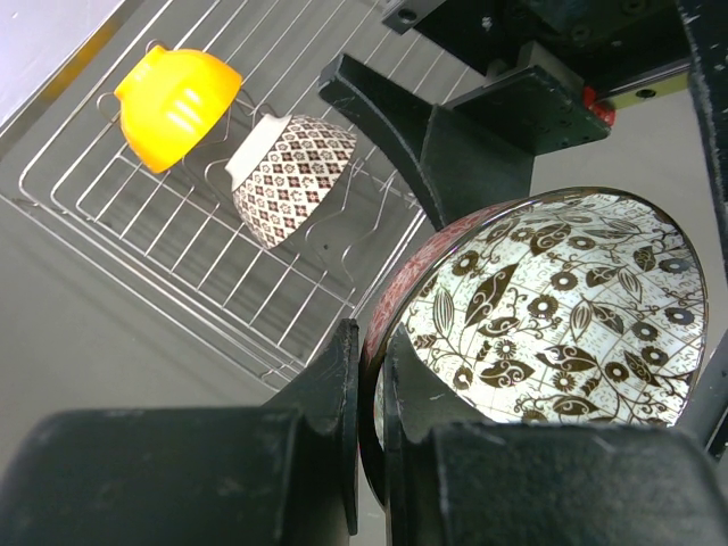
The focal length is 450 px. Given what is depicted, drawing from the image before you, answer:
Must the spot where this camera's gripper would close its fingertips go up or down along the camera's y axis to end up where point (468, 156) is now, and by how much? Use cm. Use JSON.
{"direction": "up", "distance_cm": 6.7}

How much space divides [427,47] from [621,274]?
0.397 meters

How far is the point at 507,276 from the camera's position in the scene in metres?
0.166

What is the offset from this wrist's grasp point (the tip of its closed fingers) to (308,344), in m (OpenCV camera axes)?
(-0.056, 0.044, 0.250)

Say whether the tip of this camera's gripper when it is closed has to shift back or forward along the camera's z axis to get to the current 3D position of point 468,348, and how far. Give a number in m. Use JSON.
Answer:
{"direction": "forward", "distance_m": 0.024}

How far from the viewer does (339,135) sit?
1.069ft

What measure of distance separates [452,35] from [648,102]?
1.281ft

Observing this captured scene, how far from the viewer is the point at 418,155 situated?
169 mm

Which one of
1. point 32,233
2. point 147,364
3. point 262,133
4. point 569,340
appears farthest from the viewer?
point 32,233

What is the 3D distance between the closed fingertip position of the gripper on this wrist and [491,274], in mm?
50

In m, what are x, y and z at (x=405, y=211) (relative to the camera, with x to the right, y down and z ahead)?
(0.034, -0.060, 0.425)

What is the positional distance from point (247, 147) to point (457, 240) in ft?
0.830

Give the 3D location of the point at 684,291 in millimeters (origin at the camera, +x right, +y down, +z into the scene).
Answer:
(99, 6, 139)

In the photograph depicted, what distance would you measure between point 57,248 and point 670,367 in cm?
49.8

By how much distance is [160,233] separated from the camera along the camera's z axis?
42.5cm

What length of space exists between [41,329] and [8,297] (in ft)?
0.160

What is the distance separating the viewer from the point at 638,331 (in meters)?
0.156

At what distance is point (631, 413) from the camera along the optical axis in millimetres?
158

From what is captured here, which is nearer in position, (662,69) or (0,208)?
(662,69)

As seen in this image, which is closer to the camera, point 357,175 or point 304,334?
point 304,334

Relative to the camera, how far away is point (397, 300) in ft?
0.370

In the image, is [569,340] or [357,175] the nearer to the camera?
[569,340]

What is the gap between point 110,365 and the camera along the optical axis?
1.315ft

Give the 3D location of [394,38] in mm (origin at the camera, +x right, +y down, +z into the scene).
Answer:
(26, -251, 470)

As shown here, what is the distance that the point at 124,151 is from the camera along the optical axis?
443 millimetres

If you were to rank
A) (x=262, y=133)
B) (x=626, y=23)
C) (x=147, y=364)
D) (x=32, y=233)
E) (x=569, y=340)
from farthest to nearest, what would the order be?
(x=32, y=233) > (x=147, y=364) > (x=262, y=133) > (x=569, y=340) > (x=626, y=23)

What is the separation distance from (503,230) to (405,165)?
50mm
